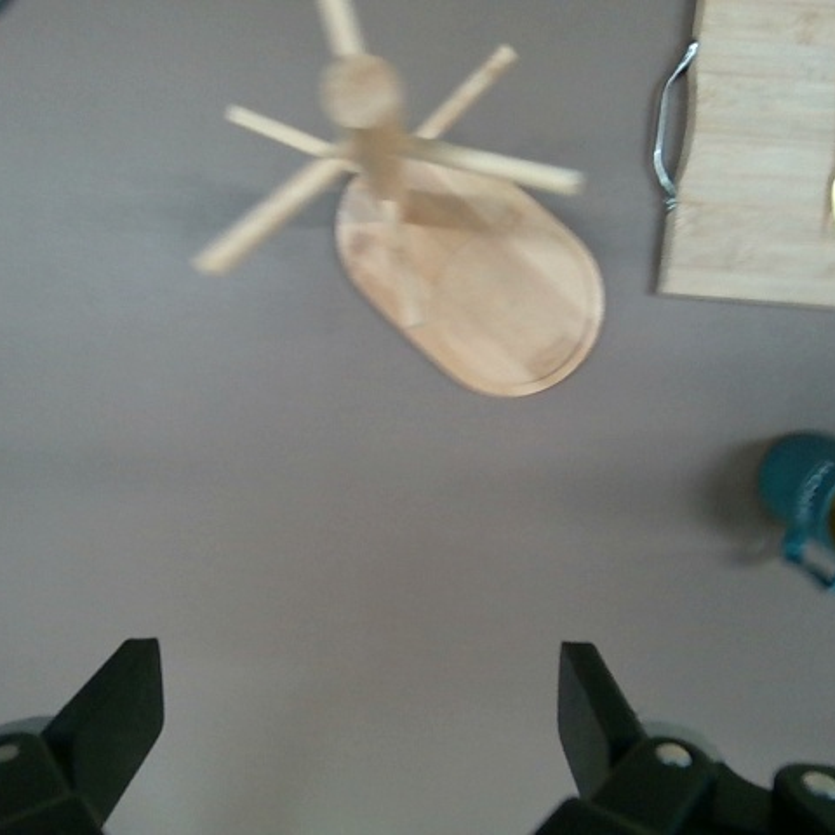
Centering the claw on the light wooden mug rack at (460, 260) means moving it 2in right and 6in up.
To line the gripper up with the cup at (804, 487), it needs to move 12in right.
Along the tool axis, the cup sits beyond the tool tip by 12in.
The light wooden mug rack lies ahead of the gripper tips, along the gripper axis, by 14in.
